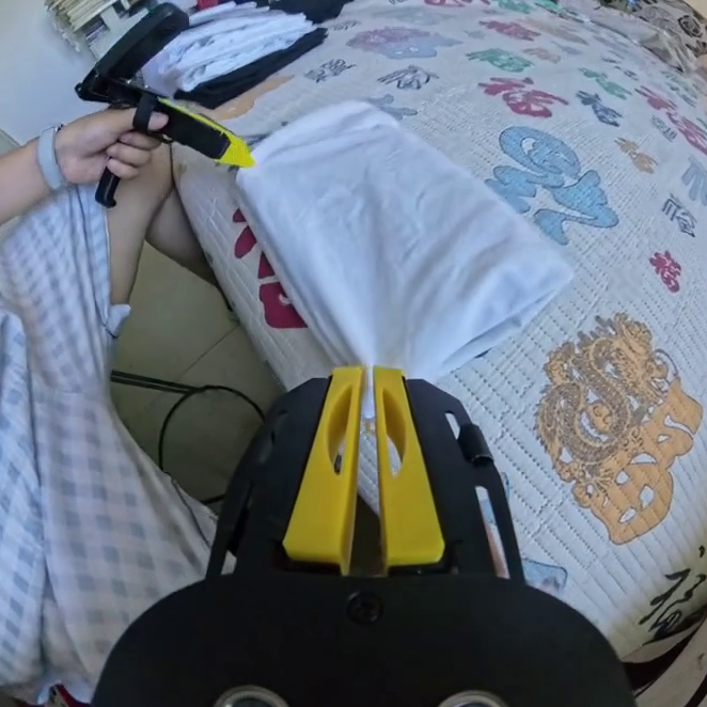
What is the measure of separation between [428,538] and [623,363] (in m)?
0.222

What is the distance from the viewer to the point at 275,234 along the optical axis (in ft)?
0.730

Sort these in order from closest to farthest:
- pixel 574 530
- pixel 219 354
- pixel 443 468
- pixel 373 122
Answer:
pixel 443 468 < pixel 574 530 < pixel 373 122 < pixel 219 354

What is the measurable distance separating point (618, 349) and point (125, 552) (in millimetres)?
352

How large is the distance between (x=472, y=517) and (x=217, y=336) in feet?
2.550

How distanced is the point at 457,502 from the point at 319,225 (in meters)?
0.212

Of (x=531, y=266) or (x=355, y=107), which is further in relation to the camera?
(x=355, y=107)

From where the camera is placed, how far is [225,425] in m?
0.685

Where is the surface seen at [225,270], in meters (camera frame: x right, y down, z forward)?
(-0.124, -0.081, 0.272)

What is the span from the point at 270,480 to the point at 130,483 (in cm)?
15.5

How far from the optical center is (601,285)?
18.8 cm

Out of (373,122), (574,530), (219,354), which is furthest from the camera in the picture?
(219,354)

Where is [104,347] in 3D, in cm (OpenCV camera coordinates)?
(-23.6, -1.0, 22.9)

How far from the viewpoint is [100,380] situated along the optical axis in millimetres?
204

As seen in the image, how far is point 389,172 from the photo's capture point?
0.732ft

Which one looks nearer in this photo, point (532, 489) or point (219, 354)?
point (532, 489)

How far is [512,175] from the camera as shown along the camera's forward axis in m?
0.223

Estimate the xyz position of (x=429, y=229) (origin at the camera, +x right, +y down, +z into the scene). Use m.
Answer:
(0.053, -0.089, 0.198)

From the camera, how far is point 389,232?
20.5 centimetres

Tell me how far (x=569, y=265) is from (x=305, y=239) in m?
0.207

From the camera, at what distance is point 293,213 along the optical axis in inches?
8.91

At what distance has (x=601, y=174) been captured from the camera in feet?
0.683

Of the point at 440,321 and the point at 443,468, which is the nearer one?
the point at 443,468
